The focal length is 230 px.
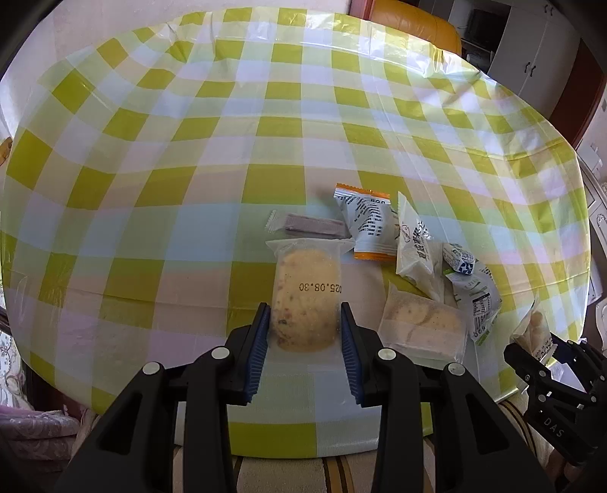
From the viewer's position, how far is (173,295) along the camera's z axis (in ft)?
0.49

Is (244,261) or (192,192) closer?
(244,261)

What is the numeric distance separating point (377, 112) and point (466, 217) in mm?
220

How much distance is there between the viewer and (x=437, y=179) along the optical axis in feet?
0.83

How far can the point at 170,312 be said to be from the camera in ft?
0.47

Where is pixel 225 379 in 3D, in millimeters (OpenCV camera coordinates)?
(-26, 42, 66)

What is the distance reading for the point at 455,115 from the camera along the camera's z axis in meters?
0.34

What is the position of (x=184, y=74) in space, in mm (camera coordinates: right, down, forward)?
(-209, -311, 281)

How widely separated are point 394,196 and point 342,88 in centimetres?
25.1

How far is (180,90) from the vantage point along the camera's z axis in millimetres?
270

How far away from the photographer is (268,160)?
0.751 ft

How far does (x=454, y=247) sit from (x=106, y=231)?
324 mm

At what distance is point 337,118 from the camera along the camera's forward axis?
0.966 feet

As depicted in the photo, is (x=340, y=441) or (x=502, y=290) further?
(x=502, y=290)

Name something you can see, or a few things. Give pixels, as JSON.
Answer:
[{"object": "clear-wrapped round cake", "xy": [307, 299]}]

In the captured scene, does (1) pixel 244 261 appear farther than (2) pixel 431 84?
No

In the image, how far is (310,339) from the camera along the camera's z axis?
0.349 ft

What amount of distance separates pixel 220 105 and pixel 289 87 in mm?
120
